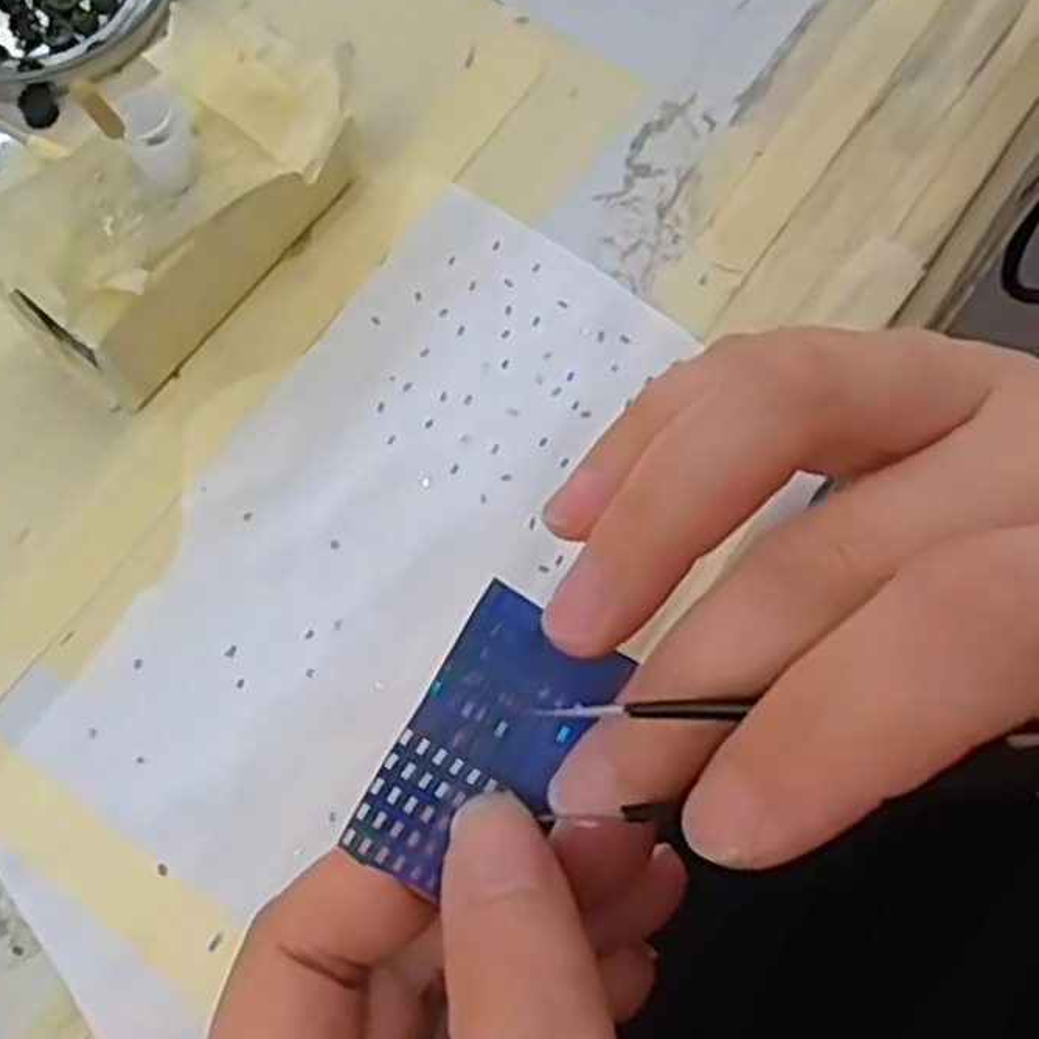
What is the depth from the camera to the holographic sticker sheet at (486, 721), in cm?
15.3
